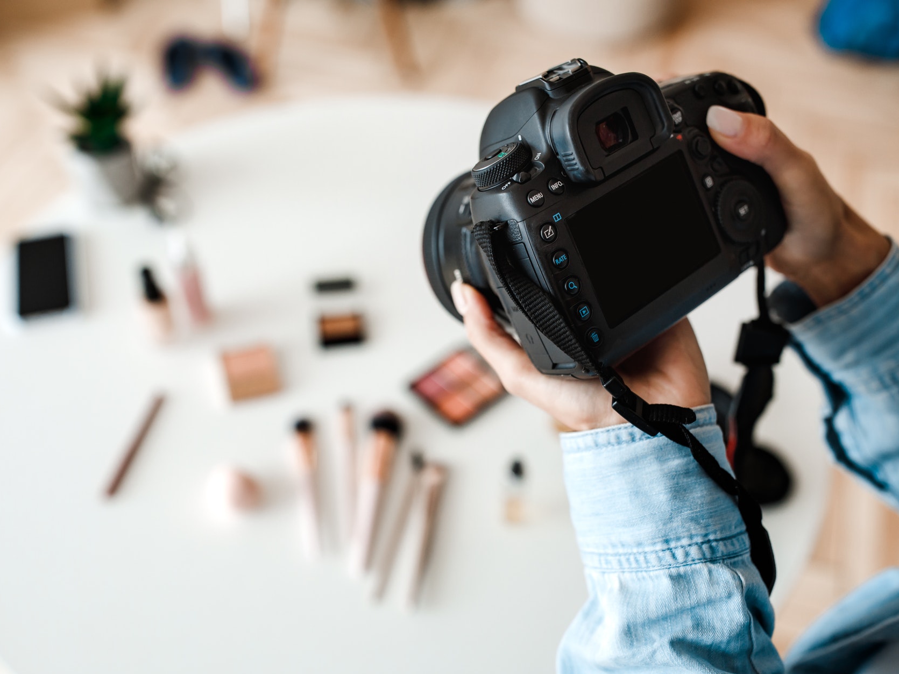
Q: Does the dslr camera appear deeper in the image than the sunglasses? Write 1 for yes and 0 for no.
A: 0
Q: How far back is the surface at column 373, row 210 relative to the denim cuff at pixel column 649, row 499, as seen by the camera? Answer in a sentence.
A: Measured from the camera, the surface at column 373, row 210 sits behind the denim cuff at pixel column 649, row 499 by 0.358 m.
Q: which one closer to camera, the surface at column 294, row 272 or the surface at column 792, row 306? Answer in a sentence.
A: Of the surface at column 294, row 272 and the surface at column 792, row 306, the one in front from the camera's view is the surface at column 792, row 306.
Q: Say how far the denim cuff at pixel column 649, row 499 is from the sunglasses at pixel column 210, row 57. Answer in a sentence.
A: The direct distance between the denim cuff at pixel column 649, row 499 and the sunglasses at pixel column 210, row 57 works out to 1.302 m.
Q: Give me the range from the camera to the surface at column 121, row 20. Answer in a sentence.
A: From the lens, the surface at column 121, row 20 is about 1.757 m away.
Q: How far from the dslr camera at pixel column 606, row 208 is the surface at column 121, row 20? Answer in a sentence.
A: A string stretched from the surface at column 121, row 20 to the dslr camera at pixel column 606, row 208 would measure 1.439 m.
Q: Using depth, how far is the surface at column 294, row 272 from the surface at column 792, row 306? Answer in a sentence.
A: The distance of the surface at column 294, row 272 from the surface at column 792, row 306 is about 0.386 m.
